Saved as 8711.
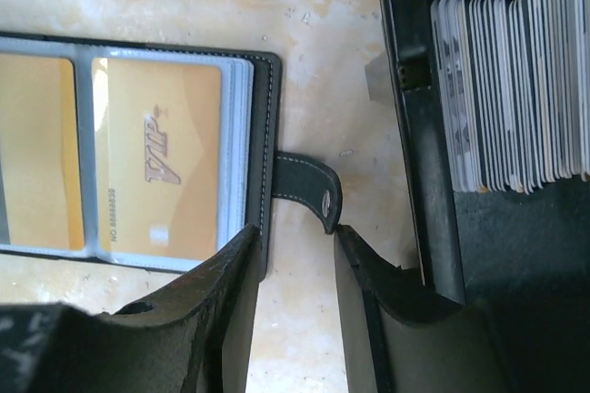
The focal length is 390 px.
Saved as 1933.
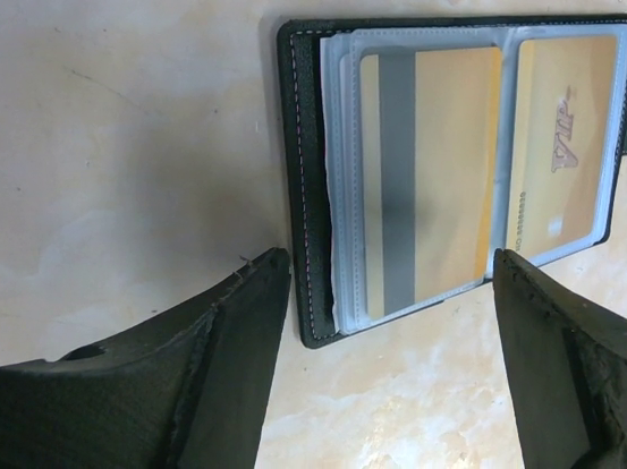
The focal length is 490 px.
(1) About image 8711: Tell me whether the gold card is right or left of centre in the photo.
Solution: Left.
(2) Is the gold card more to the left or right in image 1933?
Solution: Right.
